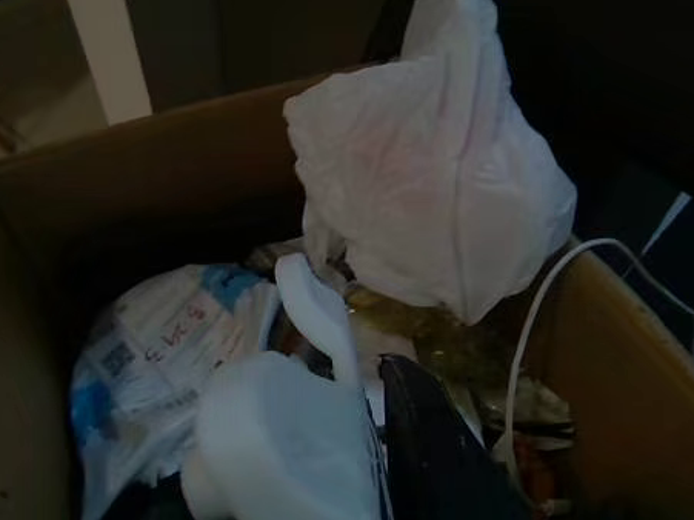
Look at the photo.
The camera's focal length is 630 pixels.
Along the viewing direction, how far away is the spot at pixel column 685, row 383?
About 323 millimetres.

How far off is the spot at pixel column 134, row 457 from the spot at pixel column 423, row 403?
About 362 millimetres.

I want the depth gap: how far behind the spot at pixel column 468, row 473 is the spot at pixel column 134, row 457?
About 321 millimetres.

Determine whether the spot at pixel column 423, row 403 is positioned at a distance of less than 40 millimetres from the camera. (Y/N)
N.

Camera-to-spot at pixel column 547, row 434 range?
About 422 millimetres.

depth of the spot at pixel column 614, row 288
About 363 millimetres.

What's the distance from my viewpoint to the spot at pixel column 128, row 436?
About 402 millimetres.

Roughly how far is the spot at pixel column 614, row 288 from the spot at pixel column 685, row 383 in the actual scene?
About 64 millimetres.

